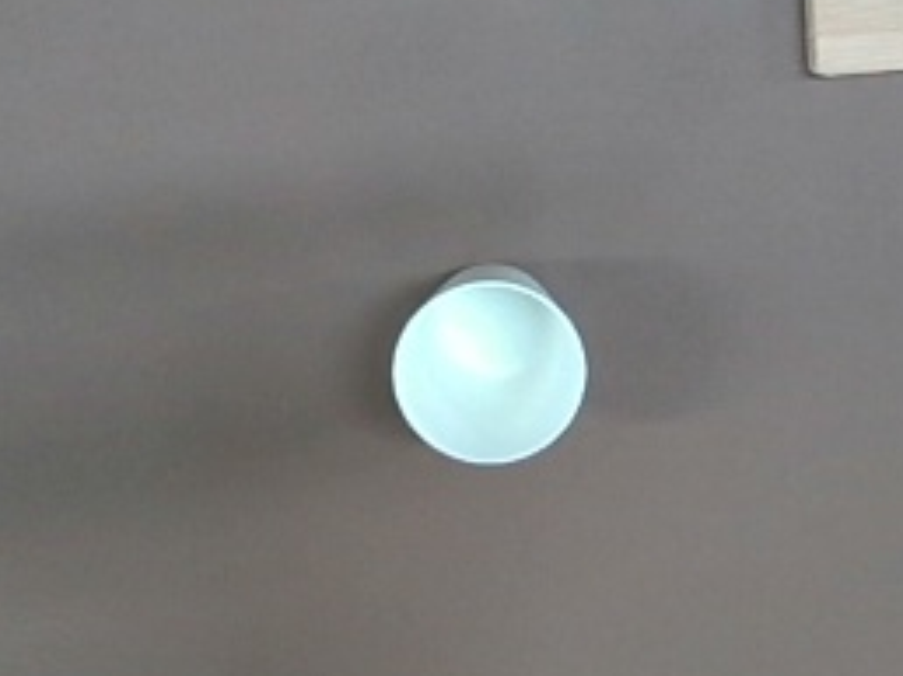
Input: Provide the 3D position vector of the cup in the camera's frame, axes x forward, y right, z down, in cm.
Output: (57.8, 0.2, 3.6)
